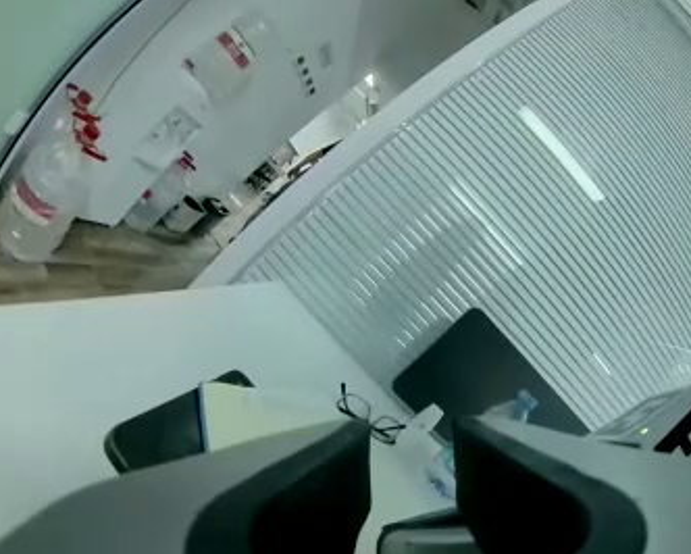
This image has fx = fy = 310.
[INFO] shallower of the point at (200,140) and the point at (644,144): the point at (644,144)
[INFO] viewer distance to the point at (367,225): 25.3 inches
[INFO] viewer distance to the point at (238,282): 26.2 inches
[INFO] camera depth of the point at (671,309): 21.6 inches
